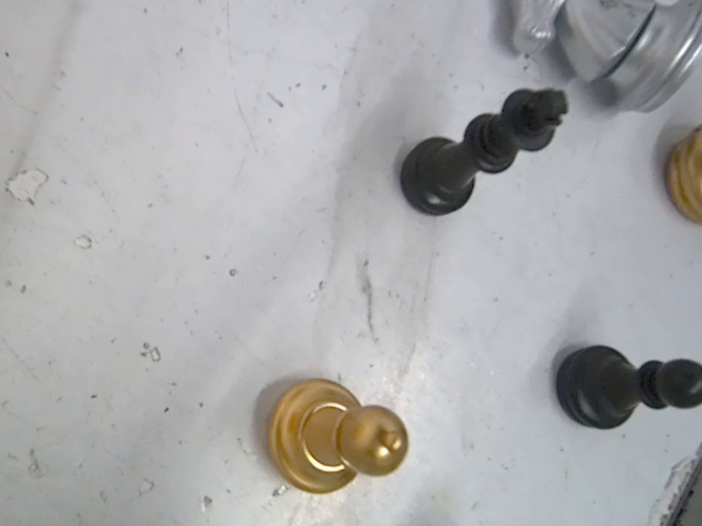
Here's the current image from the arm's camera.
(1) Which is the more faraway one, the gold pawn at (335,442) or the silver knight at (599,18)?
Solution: silver knight
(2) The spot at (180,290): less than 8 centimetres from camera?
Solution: No
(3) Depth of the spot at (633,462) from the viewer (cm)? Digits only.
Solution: 19.5
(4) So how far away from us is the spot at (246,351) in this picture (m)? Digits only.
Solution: 0.148
